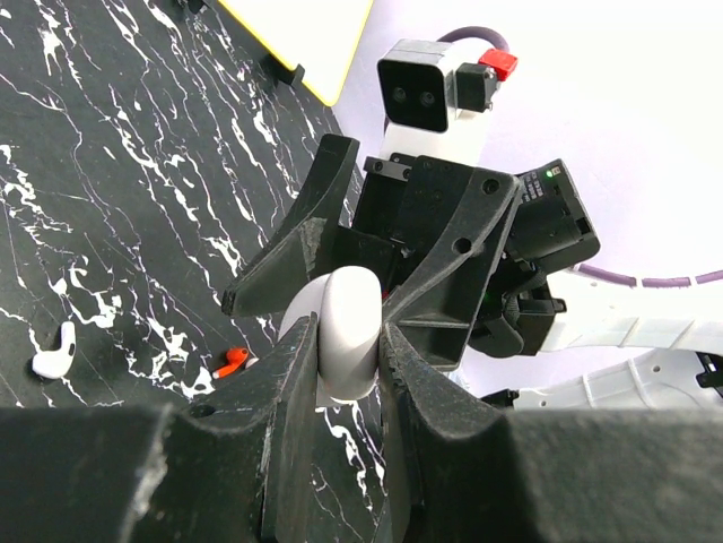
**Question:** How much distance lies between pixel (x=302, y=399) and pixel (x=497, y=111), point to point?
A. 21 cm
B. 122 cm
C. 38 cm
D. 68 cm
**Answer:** D.

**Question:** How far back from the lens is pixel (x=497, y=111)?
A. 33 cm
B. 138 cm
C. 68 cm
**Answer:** C.

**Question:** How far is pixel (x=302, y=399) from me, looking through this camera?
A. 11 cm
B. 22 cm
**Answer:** A.

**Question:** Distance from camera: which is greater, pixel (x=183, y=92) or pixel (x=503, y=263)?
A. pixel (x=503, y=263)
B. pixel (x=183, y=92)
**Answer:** B.

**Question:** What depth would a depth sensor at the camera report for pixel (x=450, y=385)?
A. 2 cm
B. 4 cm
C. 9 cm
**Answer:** C.

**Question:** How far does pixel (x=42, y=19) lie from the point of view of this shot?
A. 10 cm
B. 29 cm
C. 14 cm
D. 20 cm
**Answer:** B.

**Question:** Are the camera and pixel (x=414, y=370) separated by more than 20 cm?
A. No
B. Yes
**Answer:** A.

